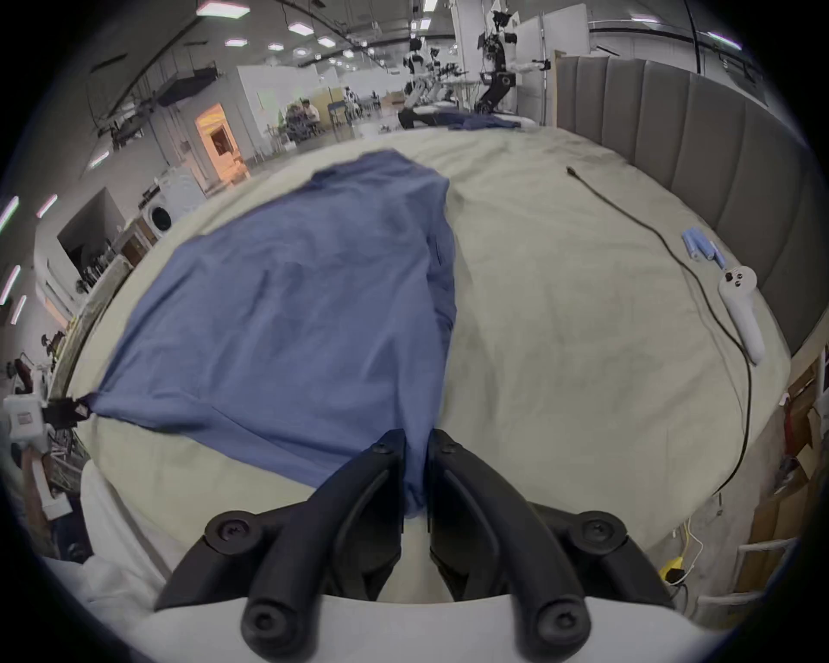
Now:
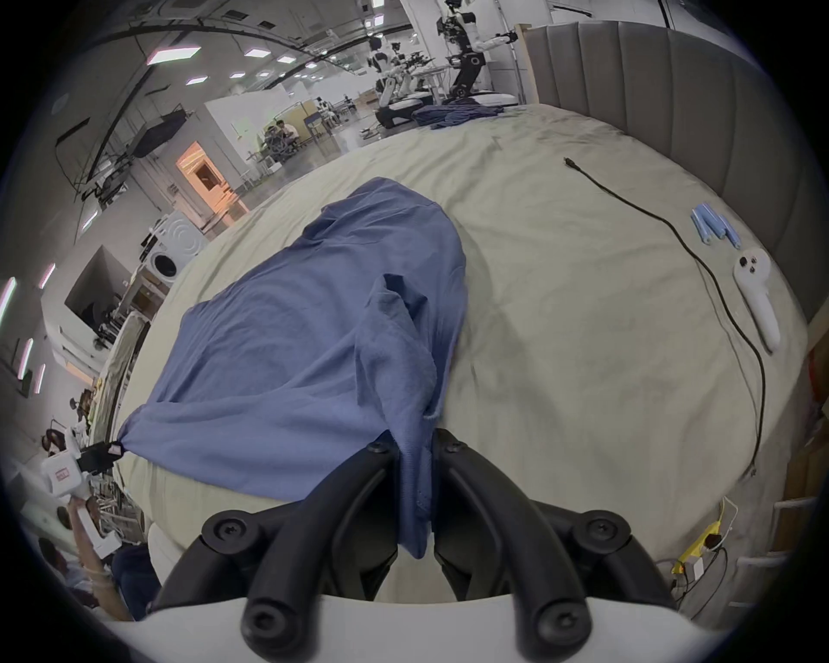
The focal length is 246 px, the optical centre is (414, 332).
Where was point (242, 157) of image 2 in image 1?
[260, 129]
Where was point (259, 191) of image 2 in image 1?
[268, 165]
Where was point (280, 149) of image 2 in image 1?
[298, 128]
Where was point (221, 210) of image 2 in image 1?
[227, 178]
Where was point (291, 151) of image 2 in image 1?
[308, 134]
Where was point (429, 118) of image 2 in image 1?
[448, 119]
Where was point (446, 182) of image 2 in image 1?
[451, 166]
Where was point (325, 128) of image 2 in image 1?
[346, 118]
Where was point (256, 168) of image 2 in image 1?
[270, 143]
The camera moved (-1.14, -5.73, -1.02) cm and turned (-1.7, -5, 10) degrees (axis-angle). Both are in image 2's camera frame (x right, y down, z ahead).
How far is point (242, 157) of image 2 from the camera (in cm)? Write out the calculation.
Match in image 1: (260, 129)
Lens distortion: too large to triangulate
Depth ≈ 427.3 cm
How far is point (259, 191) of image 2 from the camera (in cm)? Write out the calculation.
Match in image 1: (268, 165)
Lens distortion: too large to triangulate
Depth ≈ 391.9 cm
